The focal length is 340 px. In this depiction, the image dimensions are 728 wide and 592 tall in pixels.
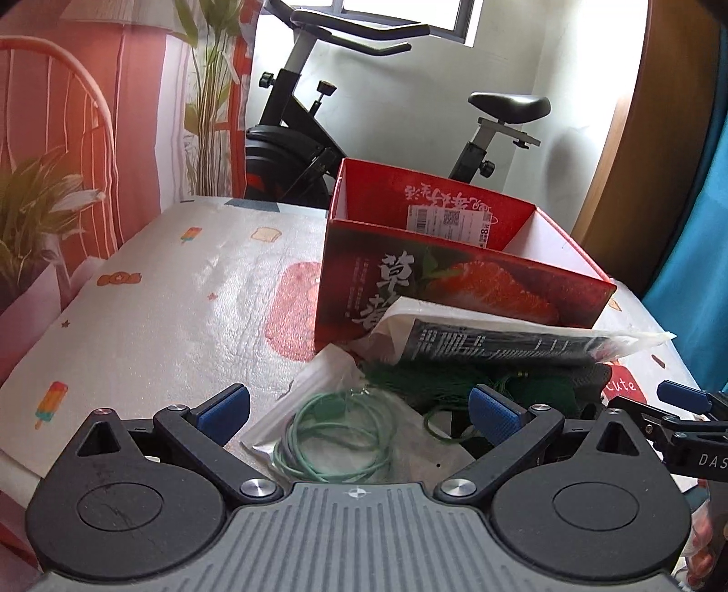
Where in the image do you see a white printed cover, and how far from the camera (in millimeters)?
(159, 296), 332 millimeters

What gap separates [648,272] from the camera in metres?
0.692

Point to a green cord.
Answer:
[337,437]

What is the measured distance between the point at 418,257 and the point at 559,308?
16.0cm

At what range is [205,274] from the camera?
0.377 m

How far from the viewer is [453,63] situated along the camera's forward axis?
3.080 ft

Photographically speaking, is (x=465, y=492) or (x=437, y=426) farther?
(x=437, y=426)

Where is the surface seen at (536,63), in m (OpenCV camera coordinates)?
(0.655, -0.896, 0.884)

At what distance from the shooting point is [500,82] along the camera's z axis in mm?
956

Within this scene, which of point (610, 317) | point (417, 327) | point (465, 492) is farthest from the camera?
point (610, 317)

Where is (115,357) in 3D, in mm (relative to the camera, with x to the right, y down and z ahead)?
(-226, 47, 254)

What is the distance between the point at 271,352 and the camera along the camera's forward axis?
1.004ft

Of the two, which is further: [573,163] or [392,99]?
[392,99]

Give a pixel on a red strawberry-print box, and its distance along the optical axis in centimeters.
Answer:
(460, 283), 28.2 centimeters

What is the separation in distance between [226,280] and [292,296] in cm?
8.3

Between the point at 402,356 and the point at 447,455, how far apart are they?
0.079 meters

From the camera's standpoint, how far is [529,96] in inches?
28.05

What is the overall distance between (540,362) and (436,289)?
111 mm

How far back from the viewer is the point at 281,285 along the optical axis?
0.391 metres

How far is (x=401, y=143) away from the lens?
3.698ft

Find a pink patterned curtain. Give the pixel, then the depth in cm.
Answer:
[91,137], 26.3 cm

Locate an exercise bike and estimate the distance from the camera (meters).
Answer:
(319, 137), 0.875 meters
